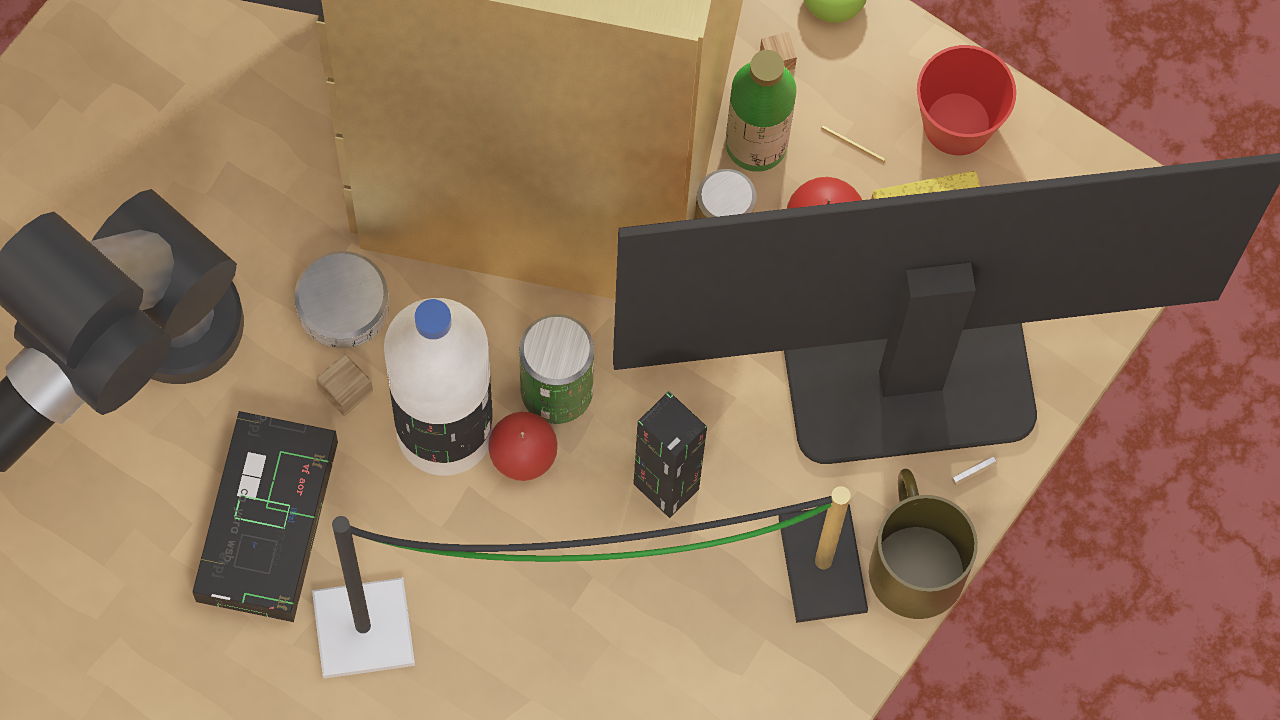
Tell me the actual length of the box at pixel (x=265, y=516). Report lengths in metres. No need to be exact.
0.2 m
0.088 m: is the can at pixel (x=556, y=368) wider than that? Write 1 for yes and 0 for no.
0
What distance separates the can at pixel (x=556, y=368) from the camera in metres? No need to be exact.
3.1 m
